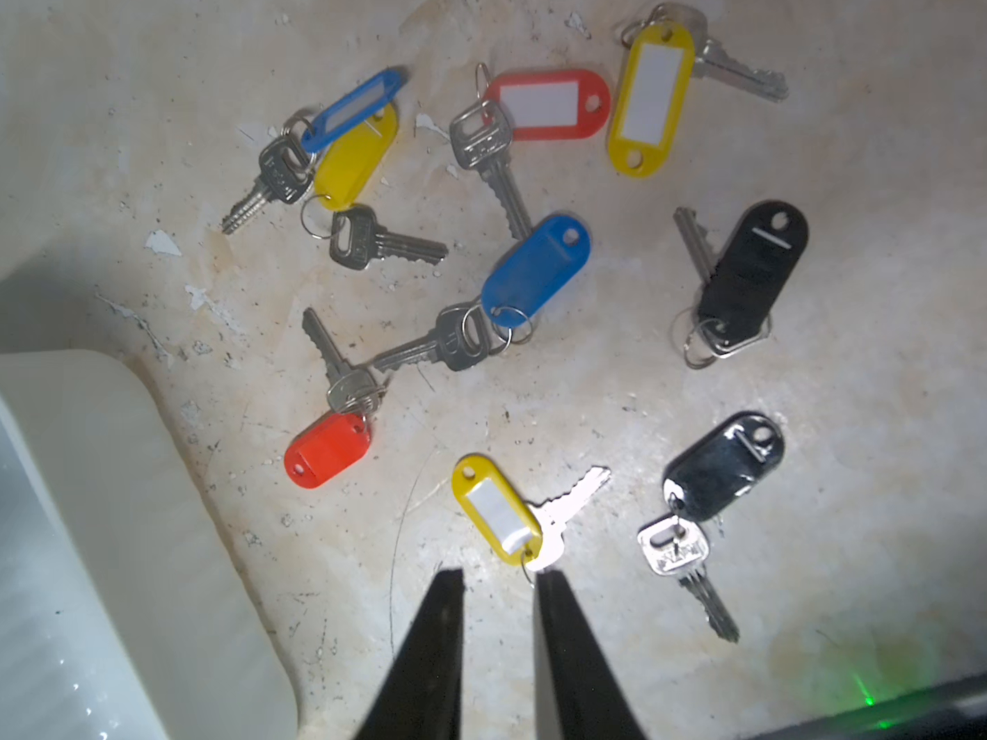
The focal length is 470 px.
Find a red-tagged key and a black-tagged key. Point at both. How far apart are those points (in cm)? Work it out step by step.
Red-tagged key: at (558, 104), depth ~ 17.6 cm
Black-tagged key: at (725, 464), depth ~ 17.7 cm
Offset across the image ~ 14.1 cm
Depth offset = 17.7 - 17.6 = 0.1 cm
Distance = sqrt(offset across the image**2 + depth offset**2) = sqrt(14.1**2 + 0.1**2) = 14.1 cm
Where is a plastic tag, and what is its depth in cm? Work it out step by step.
Location: (540, 266)
Edge pixels: (491, 317), (581, 224)
Size in pixels = sqrt((581 - 491)**2 + (317 - 224)**2) = 129 px
Physical size ~ 4.8 cm
Depth = focal length * physical size / size in pixels = 470 * 4.8 / 129 = 17.5 cm
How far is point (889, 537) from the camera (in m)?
0.169
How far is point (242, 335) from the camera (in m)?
0.221
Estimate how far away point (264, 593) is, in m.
0.236
